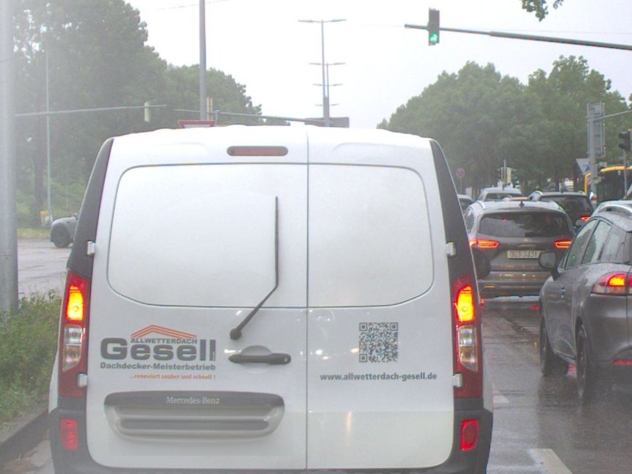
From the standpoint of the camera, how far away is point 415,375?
27.3 ft

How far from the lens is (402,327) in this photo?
831 cm

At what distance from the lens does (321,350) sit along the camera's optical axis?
8.30 metres

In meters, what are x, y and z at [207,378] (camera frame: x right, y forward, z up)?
(-0.41, 8.31, -0.53)

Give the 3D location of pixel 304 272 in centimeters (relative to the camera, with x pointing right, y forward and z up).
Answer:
(-4, 831, -13)

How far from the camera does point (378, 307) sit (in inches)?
327

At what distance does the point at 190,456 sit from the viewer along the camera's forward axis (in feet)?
27.3

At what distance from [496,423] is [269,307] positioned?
957mm

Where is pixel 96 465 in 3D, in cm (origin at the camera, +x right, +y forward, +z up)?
(-82, 831, -85)

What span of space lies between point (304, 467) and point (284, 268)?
2.43 feet

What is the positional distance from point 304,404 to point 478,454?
674 millimetres

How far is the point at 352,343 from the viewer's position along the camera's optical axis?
830 cm

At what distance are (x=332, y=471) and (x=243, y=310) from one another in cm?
68

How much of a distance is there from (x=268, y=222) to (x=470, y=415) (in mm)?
1048

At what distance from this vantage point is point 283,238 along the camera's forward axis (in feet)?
27.4

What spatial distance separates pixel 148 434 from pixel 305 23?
5.37 ft

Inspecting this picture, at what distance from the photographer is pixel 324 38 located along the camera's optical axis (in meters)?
8.28

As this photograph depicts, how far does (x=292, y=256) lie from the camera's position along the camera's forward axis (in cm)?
832
